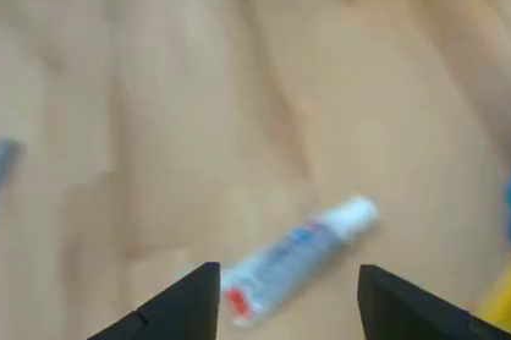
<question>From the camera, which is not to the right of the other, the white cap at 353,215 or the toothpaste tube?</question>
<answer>the toothpaste tube</answer>
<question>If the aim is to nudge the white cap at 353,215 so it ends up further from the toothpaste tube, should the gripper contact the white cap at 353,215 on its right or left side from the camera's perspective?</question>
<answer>left</answer>
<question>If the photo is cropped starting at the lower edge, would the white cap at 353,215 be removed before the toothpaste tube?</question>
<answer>no</answer>
